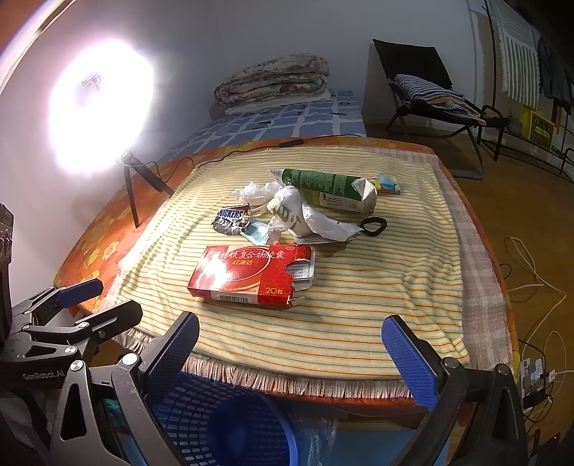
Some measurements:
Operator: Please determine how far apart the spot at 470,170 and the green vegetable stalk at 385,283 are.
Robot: No green vegetable stalk in view
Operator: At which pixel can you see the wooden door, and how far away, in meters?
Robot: Not found
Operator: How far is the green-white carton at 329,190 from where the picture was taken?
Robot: About 0.270 m
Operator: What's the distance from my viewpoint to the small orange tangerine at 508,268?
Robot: Not found
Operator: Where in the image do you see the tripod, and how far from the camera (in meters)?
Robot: 148,174, 0.432 m
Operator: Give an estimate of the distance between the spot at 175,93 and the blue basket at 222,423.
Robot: About 1.548 m
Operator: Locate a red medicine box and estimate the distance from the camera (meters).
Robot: 251,274, 0.258 m
